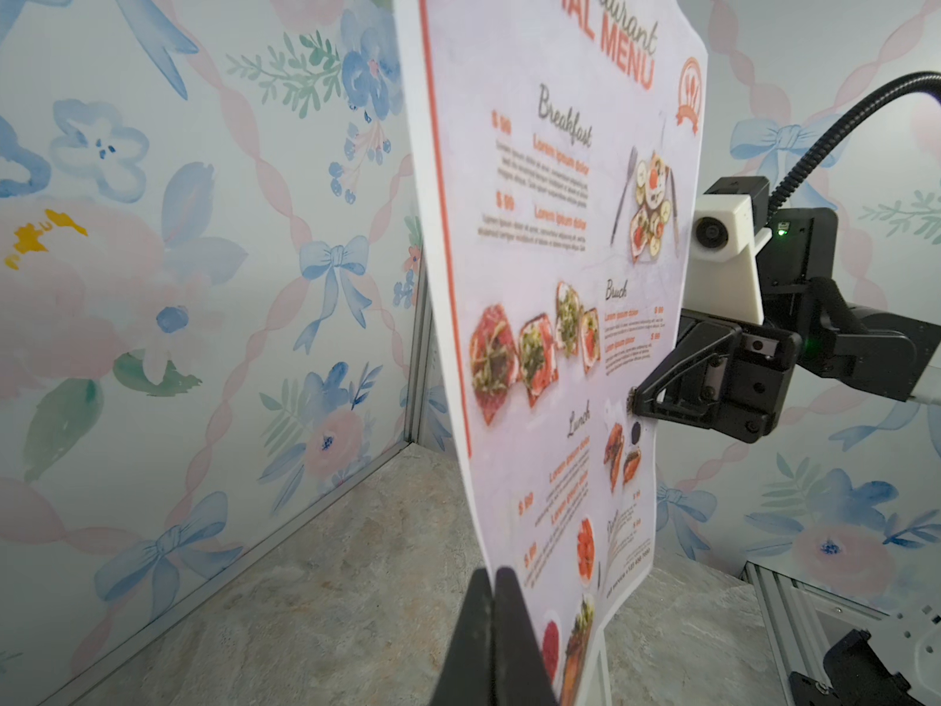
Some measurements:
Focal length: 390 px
[request] distance from fingertips to the menu @ 556,119? (Unit: inches)
[reply] 4.6
